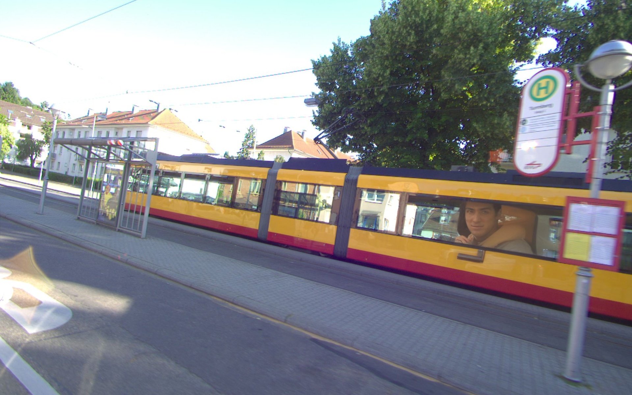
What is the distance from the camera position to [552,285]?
780 centimetres

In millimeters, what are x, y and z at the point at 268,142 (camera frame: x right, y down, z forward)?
(-8373, -10658, 55852)

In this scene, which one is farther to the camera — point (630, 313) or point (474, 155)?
point (474, 155)

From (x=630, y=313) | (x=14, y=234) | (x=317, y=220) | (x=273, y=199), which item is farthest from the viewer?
(x=317, y=220)

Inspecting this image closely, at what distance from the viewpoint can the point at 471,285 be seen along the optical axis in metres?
8.70

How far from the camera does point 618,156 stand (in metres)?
11.6

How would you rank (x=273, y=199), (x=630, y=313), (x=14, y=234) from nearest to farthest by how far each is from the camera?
(x=630, y=313)
(x=14, y=234)
(x=273, y=199)

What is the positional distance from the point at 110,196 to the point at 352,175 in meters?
7.71

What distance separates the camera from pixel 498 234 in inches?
335

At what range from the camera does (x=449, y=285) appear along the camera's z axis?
32.7ft

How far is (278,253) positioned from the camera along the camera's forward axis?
10.3 metres

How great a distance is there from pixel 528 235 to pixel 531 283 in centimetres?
113

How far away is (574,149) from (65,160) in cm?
7712

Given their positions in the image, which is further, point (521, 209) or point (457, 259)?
point (521, 209)

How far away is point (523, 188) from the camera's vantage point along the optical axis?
8.37m

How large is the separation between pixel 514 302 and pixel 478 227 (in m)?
1.95

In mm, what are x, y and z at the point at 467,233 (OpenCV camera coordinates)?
(4106, 713, 8869)

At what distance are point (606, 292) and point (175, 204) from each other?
1576 cm

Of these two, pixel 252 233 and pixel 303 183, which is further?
pixel 252 233

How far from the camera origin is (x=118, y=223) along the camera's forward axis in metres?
9.60

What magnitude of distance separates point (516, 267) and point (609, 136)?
5387 millimetres

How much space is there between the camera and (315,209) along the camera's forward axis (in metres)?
14.6

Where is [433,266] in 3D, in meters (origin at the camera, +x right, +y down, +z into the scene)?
(3.29, 1.65, 9.25)
